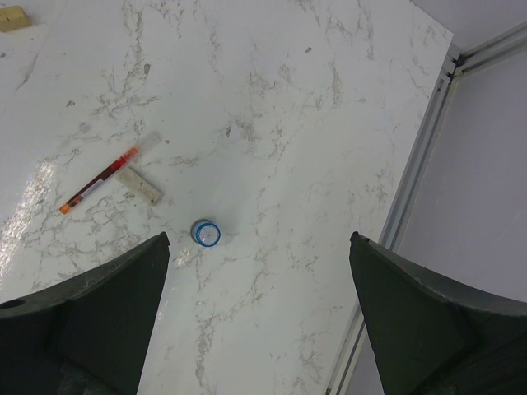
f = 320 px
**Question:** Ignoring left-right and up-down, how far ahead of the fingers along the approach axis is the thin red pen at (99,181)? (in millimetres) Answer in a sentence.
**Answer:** The along-axis distance from the fingertips to the thin red pen at (99,181) works out to 183 mm.

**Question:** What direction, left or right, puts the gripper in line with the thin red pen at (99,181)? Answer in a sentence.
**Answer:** Measured against the claw, the thin red pen at (99,181) lies left.

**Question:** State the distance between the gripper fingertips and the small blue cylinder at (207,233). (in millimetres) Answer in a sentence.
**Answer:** Measured at the fingertips, my distance to the small blue cylinder at (207,233) is 221 mm.

